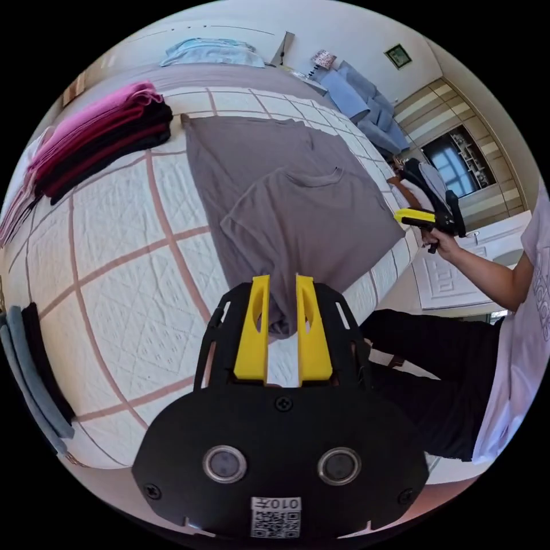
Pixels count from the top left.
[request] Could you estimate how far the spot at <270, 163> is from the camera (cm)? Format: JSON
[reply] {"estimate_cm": 30.0}
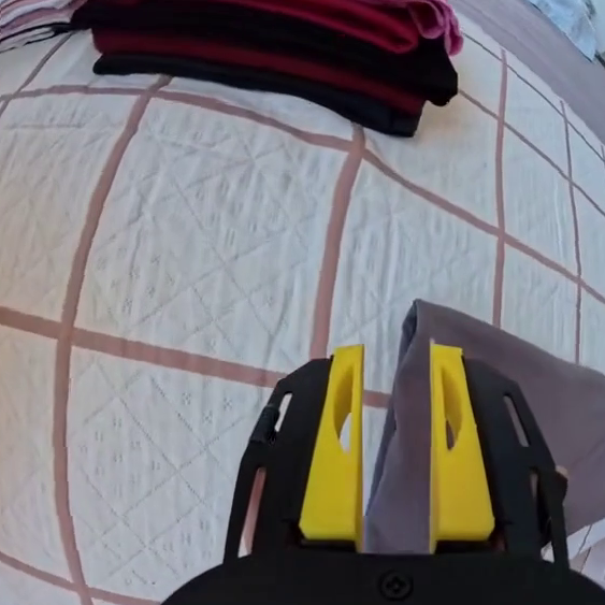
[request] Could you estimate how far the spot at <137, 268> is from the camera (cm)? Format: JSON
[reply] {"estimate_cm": 20.4}
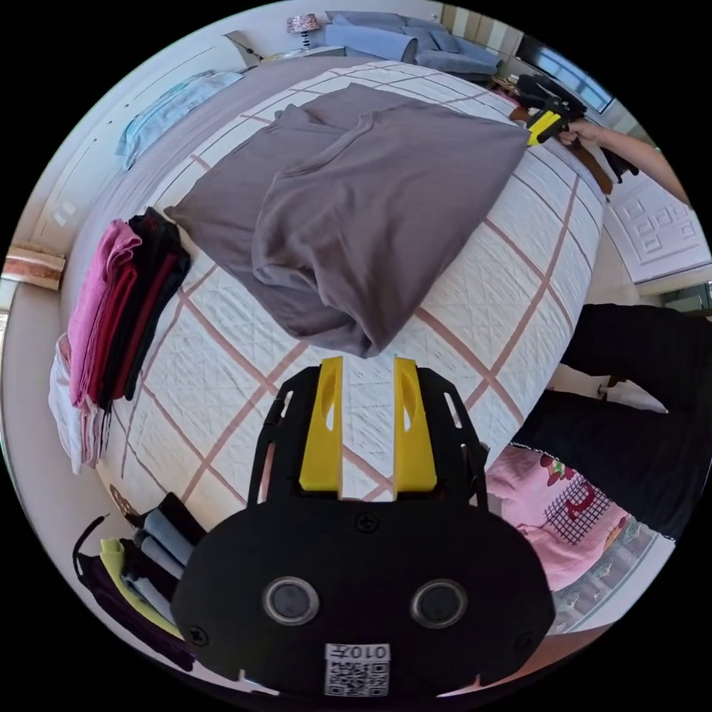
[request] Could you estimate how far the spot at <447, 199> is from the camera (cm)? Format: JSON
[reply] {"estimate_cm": 26.1}
